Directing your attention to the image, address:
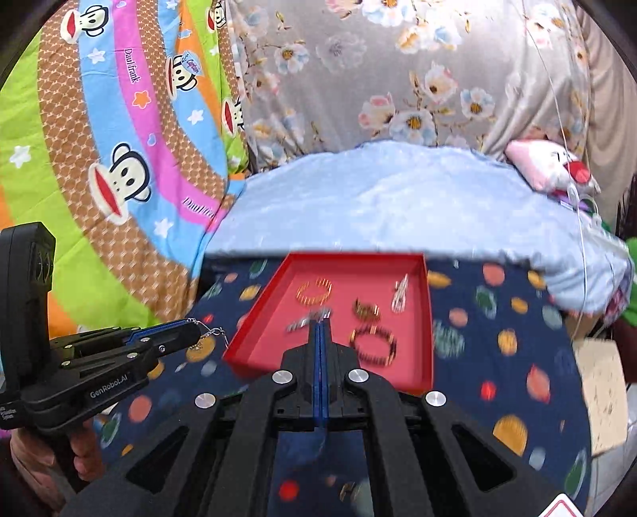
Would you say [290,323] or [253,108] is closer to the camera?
[290,323]

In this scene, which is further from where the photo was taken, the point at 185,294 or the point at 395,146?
the point at 395,146

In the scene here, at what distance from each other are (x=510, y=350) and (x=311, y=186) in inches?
29.21

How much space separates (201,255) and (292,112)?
875 mm

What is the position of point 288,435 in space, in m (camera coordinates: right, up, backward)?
(-0.035, -0.188, -0.228)

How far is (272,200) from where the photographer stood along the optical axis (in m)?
0.742

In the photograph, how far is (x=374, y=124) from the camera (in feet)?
3.231

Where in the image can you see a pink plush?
(550, 167)

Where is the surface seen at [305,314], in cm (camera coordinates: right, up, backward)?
(-2.3, -7.4, -38.4)

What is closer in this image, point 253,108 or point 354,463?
point 354,463

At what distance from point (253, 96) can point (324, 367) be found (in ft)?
4.276

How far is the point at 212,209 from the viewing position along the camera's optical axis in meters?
0.665

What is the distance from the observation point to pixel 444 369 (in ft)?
0.849

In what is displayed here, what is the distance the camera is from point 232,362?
274mm

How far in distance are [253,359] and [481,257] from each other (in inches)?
16.95

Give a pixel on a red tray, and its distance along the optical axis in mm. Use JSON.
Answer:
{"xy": [263, 330], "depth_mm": 367}

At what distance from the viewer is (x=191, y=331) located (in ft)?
0.543

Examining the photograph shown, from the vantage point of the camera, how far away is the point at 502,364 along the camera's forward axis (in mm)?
238

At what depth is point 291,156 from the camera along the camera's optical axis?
1.199 m
